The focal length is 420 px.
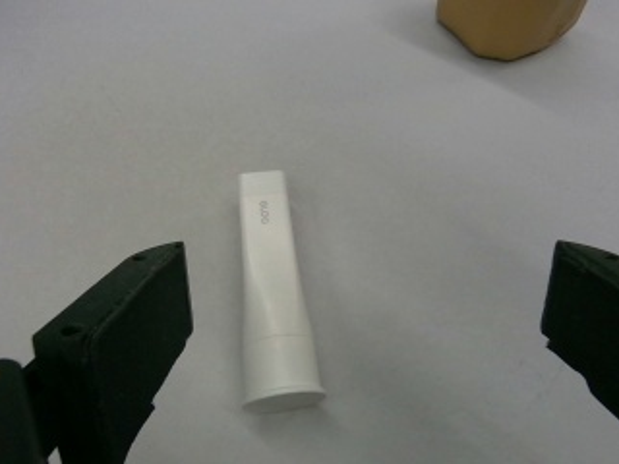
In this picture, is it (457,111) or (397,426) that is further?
(457,111)

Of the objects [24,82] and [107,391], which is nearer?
[107,391]

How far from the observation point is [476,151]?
204mm

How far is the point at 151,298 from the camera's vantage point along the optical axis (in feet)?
0.263

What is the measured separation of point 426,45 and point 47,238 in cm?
22.2

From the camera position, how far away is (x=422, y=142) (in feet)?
0.676

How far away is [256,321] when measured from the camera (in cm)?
13.9

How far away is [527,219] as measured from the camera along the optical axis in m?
0.184

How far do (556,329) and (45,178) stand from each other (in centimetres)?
20.3

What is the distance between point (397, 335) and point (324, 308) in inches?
1.16

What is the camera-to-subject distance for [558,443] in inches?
5.41

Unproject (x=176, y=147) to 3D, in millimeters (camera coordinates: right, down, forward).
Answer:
(-62, -40, 200)

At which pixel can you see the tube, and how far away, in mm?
(273, 290), 142 mm

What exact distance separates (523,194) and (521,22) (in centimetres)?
9.7

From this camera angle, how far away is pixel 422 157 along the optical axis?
0.201 metres

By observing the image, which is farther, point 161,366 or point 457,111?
point 457,111

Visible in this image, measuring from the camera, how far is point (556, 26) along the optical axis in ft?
0.743

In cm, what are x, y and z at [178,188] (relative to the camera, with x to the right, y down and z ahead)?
(-5.7, -1.9, 18.9)
